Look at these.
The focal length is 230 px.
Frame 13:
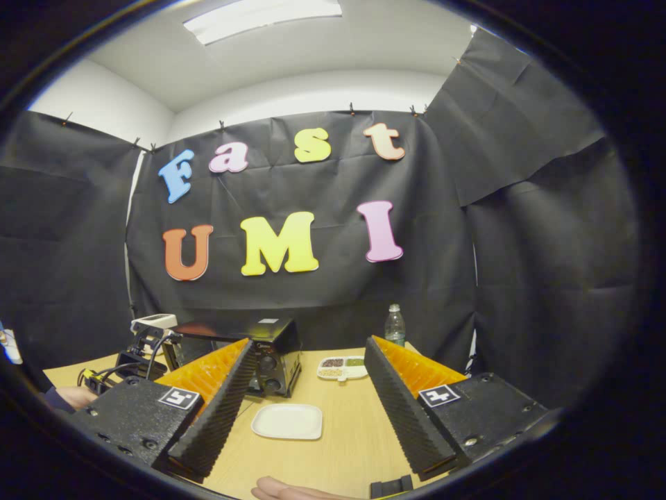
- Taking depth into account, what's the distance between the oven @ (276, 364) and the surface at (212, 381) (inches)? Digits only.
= 15.9
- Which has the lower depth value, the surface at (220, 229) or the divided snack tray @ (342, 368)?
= divided snack tray @ (342, 368)
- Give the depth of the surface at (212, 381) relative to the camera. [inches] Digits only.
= 3.2
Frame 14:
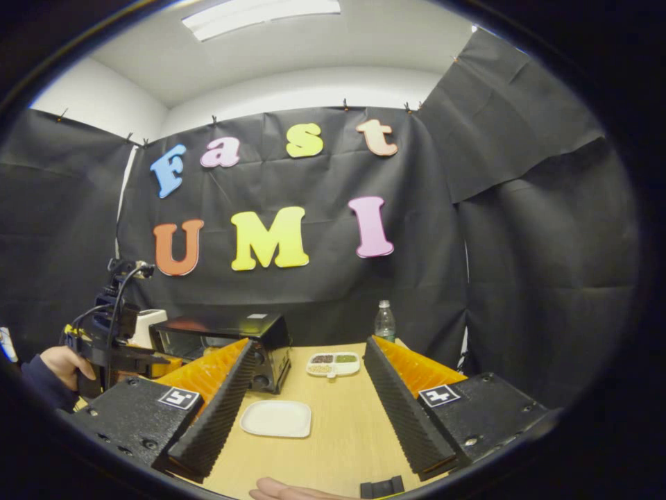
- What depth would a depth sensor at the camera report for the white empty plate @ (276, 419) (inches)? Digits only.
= 12.5
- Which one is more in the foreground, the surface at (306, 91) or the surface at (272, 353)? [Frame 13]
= surface at (272, 353)
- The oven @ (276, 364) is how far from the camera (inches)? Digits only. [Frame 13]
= 16.5
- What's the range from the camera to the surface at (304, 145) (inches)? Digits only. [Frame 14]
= 41.9
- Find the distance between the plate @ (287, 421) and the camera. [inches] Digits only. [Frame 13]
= 12.8
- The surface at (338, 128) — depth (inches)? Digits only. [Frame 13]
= 43.9
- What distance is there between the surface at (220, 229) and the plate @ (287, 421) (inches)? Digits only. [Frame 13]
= 38.0
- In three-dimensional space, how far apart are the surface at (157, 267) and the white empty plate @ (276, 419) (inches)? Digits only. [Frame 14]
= 41.4
